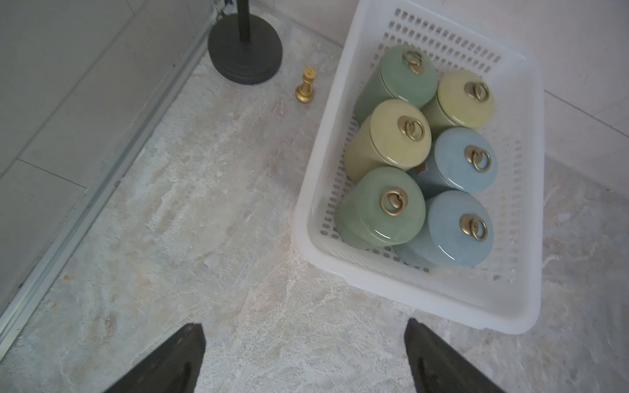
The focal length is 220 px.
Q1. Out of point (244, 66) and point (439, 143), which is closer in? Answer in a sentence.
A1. It's point (439, 143).

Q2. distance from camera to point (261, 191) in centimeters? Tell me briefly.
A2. 30.2 cm from the camera.

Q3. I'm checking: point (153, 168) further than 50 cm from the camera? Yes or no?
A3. no

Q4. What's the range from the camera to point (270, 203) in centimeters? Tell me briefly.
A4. Looks like 30.0 cm.

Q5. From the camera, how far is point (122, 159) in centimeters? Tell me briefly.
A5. 28.7 cm.

